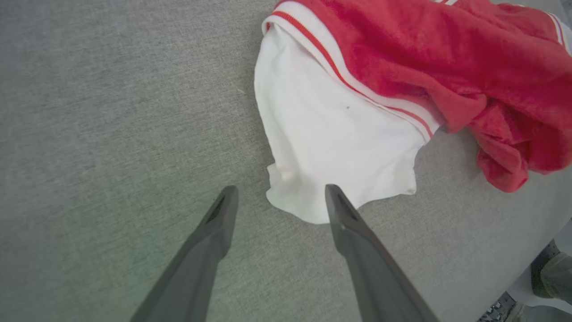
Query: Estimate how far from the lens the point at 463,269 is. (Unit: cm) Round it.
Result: Roughly 17 cm
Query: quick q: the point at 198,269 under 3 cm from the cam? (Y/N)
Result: N
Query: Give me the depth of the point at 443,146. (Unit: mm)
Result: Roughly 174 mm
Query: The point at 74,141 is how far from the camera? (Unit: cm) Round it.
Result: Roughly 11 cm
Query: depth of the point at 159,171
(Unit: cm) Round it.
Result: Roughly 12 cm
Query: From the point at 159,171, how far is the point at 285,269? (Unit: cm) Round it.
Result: Roughly 9 cm
